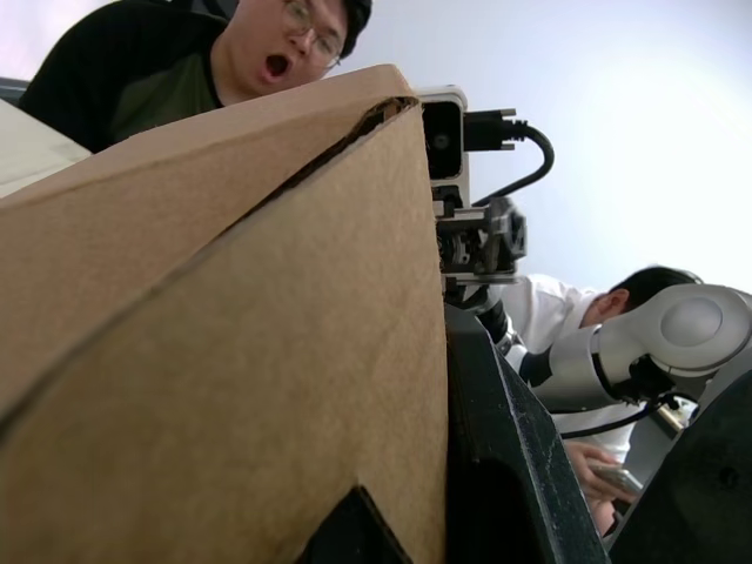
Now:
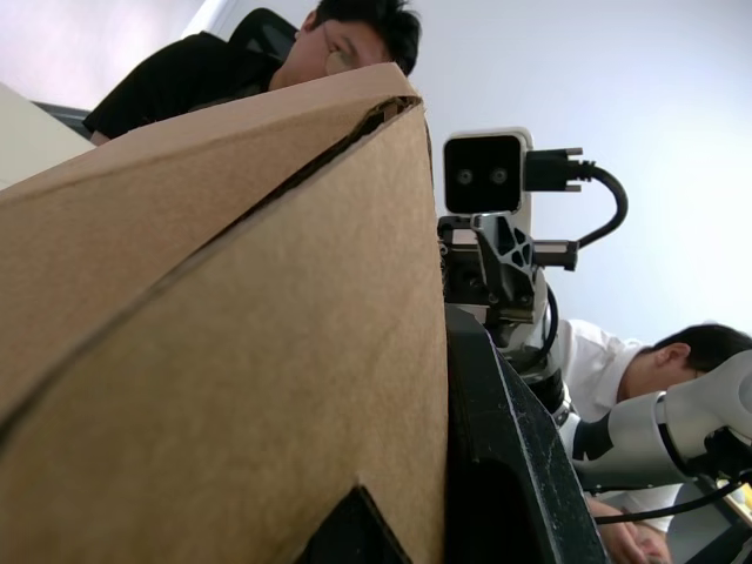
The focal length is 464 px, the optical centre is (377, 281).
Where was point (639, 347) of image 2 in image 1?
[594, 295]
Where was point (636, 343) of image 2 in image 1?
[591, 292]
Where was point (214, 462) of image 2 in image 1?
on the gripper
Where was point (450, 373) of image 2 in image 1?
on the gripper
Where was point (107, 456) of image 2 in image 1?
on the gripper
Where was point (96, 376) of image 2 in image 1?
on the gripper
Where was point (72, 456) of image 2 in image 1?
on the gripper
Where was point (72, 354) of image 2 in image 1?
on the gripper
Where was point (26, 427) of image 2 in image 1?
on the gripper
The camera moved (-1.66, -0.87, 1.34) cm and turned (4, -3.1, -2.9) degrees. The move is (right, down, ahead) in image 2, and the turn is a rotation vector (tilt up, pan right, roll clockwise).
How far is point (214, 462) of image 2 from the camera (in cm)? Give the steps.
Match in image 1: it moves with the camera, so can't triangulate
Estimated depth ~ 4.4 cm
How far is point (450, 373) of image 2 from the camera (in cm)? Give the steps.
Match in image 1: it moves with the camera, so can't triangulate
Estimated depth ~ 6.7 cm
